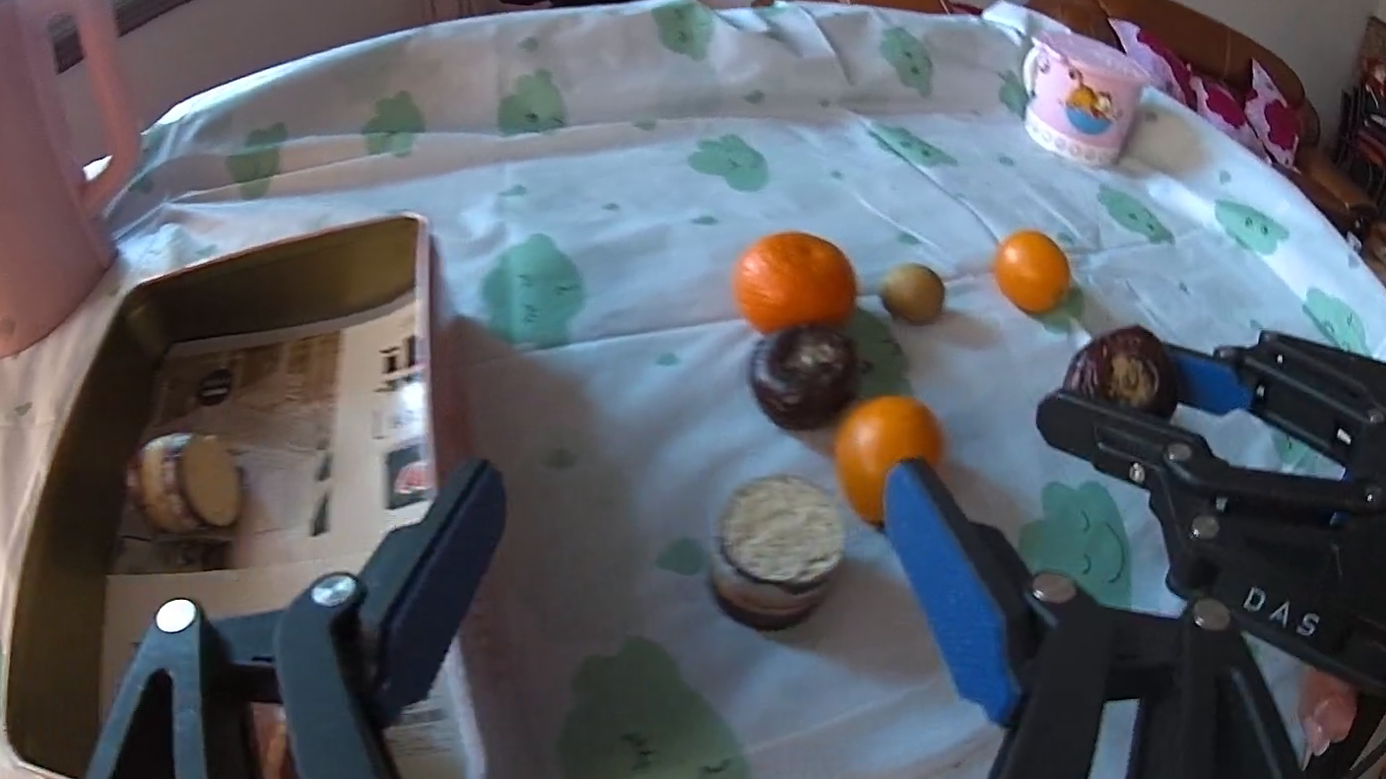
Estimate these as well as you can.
Q: i need to know: does the pink cartoon cup go farther from the camera or closer to the camera when it's moved to the small purple cut-ended fruit chunk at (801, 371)?
A: Closer.
Q: In this gripper camera view, is the small purple cut-ended fruit chunk too wide to fit between fingers that open to 2 cm? Reply YES or NO.
A: YES.
Q: Which way across the photo must the small purple cut-ended fruit chunk be dragged so that it reaches the pink cartoon cup? Answer right or left.
A: Right.
Q: The pink cartoon cup stays where it is. Does the small purple cut-ended fruit chunk need to move up or down in the image to get there?
A: Up.
